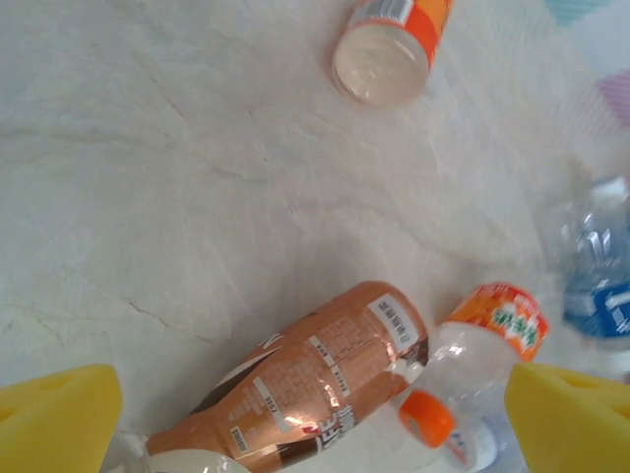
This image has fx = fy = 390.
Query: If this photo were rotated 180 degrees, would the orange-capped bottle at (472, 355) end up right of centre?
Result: no
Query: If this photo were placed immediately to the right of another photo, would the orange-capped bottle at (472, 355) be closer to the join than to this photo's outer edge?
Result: no
